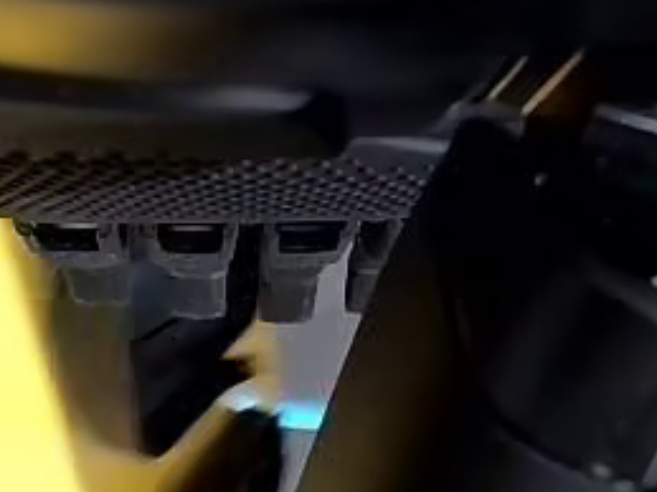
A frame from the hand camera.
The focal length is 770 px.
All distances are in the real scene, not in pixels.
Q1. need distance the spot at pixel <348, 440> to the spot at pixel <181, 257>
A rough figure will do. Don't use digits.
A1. three inches

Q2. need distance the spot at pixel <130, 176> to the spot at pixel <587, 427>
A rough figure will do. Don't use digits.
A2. two inches

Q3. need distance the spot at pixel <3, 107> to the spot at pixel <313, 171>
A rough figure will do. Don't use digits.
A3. one inch

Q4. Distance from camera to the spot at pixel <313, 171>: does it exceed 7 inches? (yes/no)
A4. no

